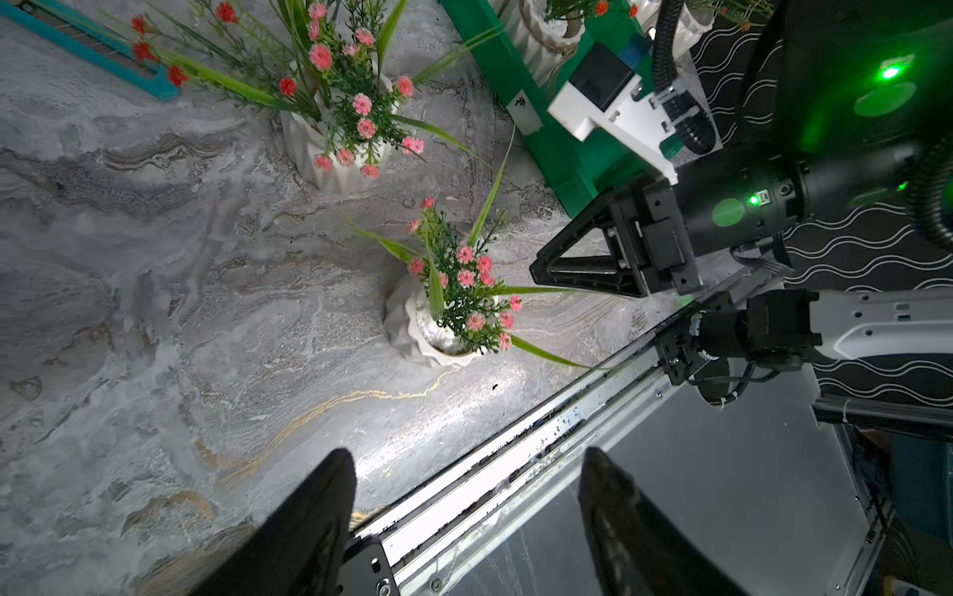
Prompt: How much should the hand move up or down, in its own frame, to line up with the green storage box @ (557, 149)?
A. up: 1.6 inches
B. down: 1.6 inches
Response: A.

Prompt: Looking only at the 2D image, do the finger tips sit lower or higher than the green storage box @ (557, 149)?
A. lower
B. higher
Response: A.

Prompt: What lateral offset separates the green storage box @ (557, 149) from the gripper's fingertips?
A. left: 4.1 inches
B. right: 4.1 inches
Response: B.

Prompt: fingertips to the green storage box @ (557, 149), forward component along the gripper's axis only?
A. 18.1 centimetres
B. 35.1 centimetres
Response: B.

